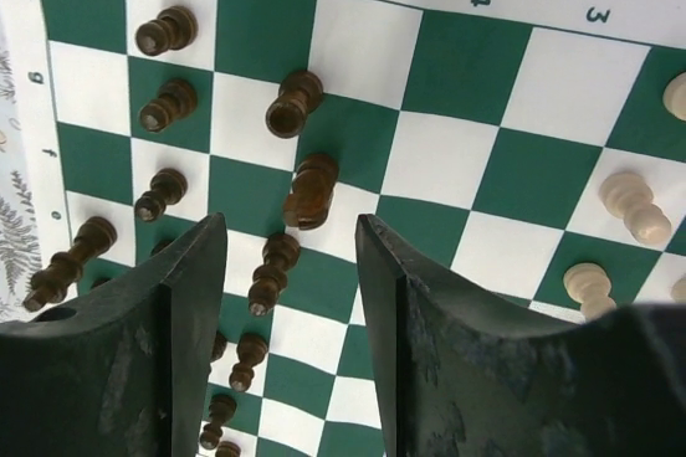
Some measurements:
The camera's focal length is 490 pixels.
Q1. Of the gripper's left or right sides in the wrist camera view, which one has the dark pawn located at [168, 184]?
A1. left

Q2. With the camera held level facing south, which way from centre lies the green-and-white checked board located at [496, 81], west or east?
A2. west

